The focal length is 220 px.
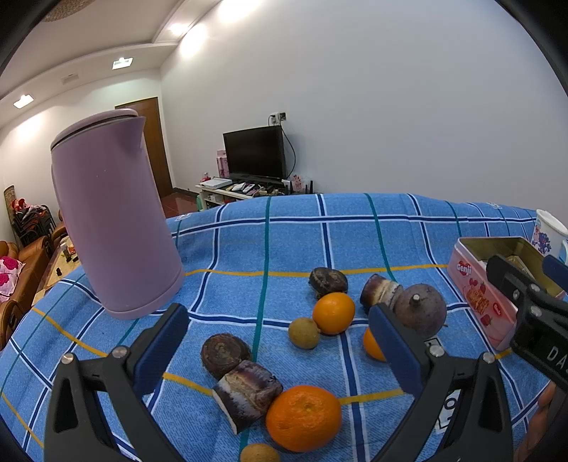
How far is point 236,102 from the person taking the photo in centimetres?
187.2

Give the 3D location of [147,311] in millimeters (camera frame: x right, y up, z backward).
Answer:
(-157, -81, -217)

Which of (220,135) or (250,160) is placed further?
(220,135)

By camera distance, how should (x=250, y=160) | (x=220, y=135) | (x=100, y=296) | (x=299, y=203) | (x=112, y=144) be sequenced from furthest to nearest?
(x=220, y=135) → (x=250, y=160) → (x=299, y=203) → (x=100, y=296) → (x=112, y=144)

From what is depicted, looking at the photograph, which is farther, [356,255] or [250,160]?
[250,160]

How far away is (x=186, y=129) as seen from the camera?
281.4 centimetres

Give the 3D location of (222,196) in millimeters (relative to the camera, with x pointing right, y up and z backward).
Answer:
(-550, 464, -2061)

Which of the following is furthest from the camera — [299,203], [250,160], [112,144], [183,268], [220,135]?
[220,135]

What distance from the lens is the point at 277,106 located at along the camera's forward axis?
1.57m

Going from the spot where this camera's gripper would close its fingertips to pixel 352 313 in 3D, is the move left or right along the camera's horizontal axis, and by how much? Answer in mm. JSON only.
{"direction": "right", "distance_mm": 68}

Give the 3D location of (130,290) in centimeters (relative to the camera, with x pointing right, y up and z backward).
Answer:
(-16.9, -5.4, -20.3)

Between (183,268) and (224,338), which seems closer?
(224,338)

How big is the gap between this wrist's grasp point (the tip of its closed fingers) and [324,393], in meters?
0.07

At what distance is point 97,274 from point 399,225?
40.3 centimetres

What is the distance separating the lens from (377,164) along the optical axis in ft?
4.06

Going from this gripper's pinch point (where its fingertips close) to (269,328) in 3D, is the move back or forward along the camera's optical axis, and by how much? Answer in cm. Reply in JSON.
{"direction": "forward", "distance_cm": 6.3}

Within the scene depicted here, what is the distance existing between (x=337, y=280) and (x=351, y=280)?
40 millimetres

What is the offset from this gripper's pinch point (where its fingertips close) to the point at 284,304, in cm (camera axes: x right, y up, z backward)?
(0.7, -2.9, -9.2)

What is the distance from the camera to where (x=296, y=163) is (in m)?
1.70

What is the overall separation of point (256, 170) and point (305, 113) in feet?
2.20

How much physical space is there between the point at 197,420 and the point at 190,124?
3401 mm

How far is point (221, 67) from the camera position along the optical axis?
69.75 inches

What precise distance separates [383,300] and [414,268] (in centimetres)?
11.1

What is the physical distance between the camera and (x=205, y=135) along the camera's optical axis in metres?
2.49

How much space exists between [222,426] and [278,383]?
5.7 cm

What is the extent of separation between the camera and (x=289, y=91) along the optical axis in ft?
4.68

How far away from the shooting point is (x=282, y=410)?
10.1 centimetres
